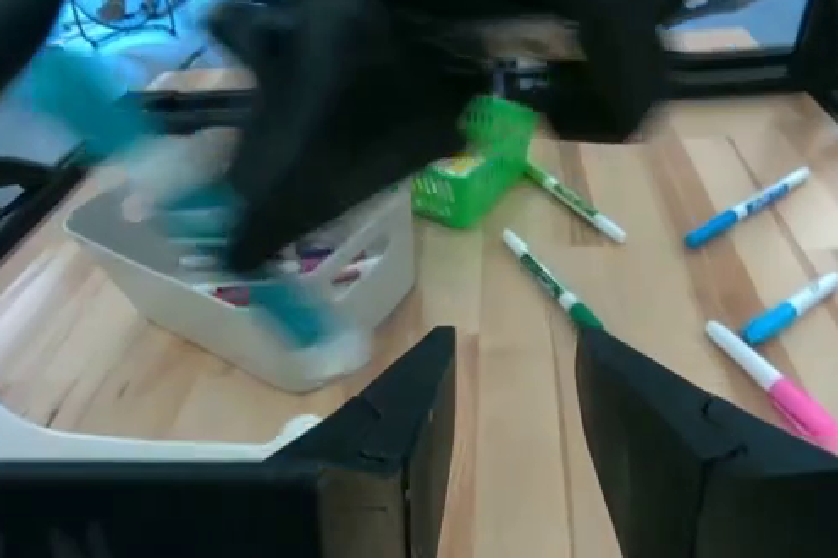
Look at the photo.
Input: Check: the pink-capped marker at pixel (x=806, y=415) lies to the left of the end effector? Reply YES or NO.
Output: NO
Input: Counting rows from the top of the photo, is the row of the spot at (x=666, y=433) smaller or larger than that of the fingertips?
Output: larger
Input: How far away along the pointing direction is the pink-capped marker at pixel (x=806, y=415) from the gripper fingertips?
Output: 13.2 centimeters
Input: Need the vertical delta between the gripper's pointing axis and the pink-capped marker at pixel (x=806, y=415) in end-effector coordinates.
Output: down: 10.9 centimeters
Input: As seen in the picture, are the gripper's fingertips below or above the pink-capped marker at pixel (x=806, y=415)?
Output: above
